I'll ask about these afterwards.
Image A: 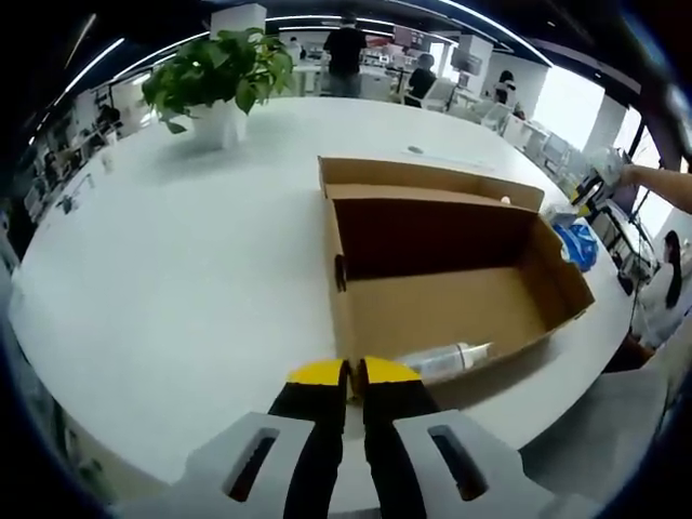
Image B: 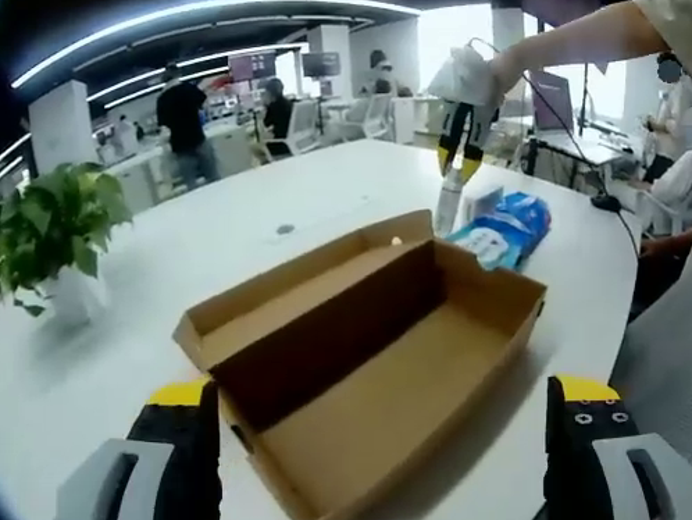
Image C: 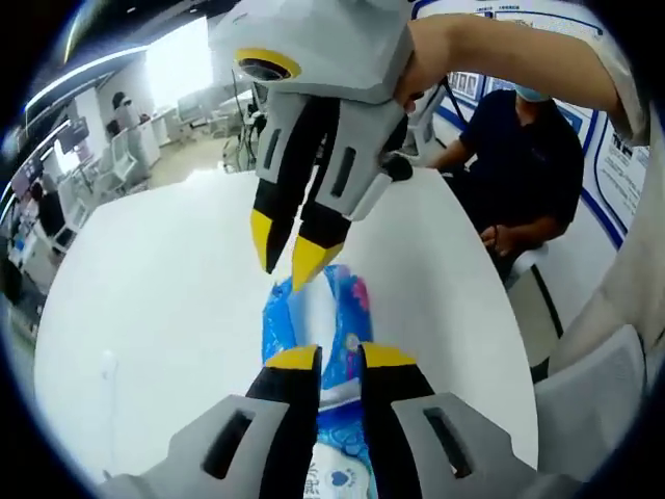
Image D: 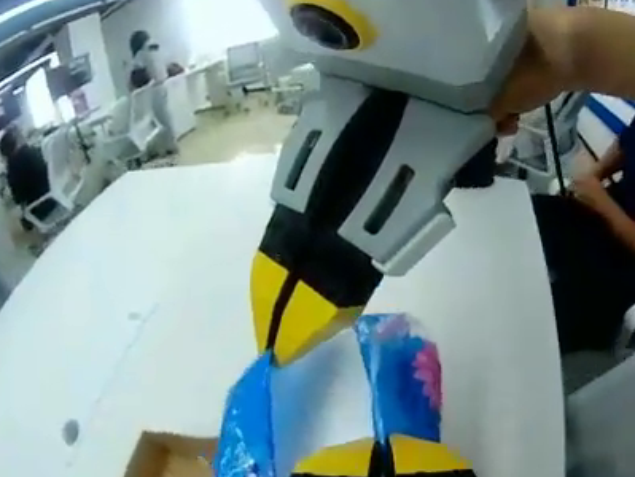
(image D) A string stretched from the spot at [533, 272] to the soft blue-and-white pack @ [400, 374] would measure 0.394 metres.
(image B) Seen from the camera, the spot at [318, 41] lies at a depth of 4.913 metres.
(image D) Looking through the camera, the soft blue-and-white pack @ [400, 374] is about 0.123 metres away.
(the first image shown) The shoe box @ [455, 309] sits 0.232 metres from the camera.
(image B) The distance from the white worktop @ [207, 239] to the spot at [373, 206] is 0.382 metres.
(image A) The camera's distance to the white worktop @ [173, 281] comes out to 0.210 metres.
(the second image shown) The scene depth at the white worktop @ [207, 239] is 0.609 metres.
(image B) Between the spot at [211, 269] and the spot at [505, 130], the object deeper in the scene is the spot at [505, 130].
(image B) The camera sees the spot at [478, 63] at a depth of 0.270 metres.
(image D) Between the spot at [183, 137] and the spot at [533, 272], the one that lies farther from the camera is the spot at [183, 137].
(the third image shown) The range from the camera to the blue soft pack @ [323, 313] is 0.175 metres.
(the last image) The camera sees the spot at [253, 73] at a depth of 4.083 metres.
